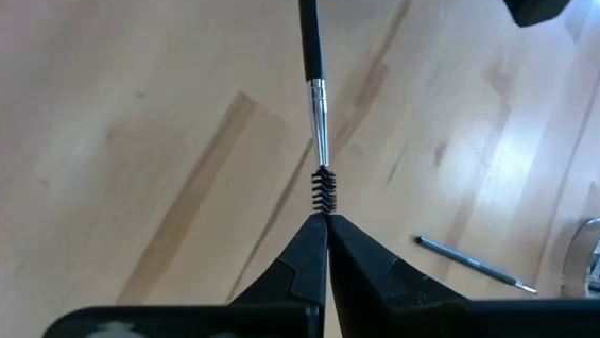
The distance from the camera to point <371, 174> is 19.9 centimetres.
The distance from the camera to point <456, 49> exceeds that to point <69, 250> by 9.3 centimetres.
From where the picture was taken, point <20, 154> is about 12.6 centimetres away.
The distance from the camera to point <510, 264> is 25.9 centimetres.
